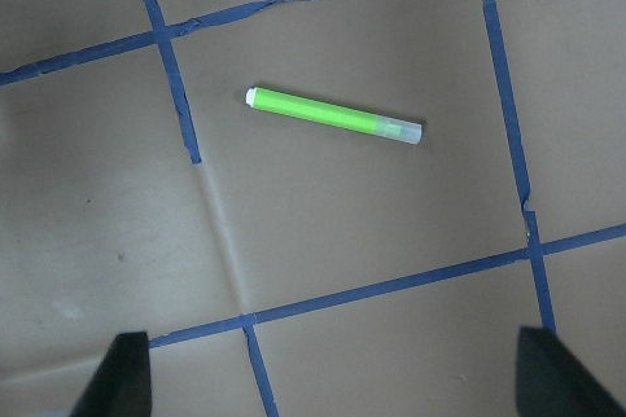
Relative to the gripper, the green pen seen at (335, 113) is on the right.
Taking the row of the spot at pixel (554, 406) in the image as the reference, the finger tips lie above it.
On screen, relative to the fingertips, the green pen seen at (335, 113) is higher.
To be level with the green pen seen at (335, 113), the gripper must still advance 11.4 inches.
